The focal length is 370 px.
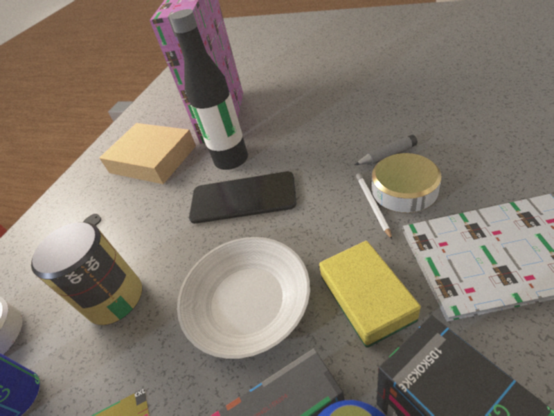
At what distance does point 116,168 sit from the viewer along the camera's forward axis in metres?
0.631

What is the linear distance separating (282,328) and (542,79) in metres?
0.602

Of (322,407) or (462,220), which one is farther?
(462,220)

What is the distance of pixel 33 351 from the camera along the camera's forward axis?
1.426 ft

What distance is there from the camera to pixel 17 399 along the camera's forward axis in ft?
1.216

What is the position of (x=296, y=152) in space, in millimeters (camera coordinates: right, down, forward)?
(31, -90, 601)

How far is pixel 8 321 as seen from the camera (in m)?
0.439

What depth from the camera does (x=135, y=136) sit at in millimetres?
657

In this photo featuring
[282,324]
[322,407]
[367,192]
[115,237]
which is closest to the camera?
[322,407]

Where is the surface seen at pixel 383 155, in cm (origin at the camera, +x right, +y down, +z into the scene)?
(15.6, -7.7, 54.1)

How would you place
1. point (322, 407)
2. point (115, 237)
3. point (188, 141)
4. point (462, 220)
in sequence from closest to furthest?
point (322, 407)
point (462, 220)
point (115, 237)
point (188, 141)

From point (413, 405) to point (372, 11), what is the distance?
94.2cm

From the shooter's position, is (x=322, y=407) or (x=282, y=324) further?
(x=282, y=324)

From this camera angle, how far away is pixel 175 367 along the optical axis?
391 millimetres

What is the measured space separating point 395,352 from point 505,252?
215 mm

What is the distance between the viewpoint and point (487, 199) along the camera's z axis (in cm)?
46.8

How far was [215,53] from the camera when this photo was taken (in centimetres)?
59.7

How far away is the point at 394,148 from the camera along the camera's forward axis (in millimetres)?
543

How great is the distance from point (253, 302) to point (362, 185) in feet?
0.728

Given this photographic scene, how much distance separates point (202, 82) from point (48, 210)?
350 millimetres

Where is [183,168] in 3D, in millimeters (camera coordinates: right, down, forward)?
(-158, -68, 627)

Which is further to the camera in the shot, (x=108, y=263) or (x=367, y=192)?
(x=367, y=192)

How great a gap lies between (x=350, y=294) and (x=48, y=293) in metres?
0.397
